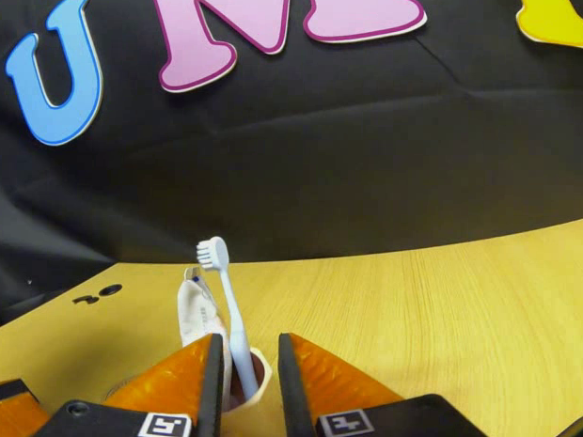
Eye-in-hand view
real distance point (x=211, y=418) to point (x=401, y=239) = 380 millimetres
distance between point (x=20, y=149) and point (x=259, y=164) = 594 millimetres
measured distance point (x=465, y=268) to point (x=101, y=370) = 456 millimetres
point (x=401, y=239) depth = 407 millimetres
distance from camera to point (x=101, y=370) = 263 millimetres
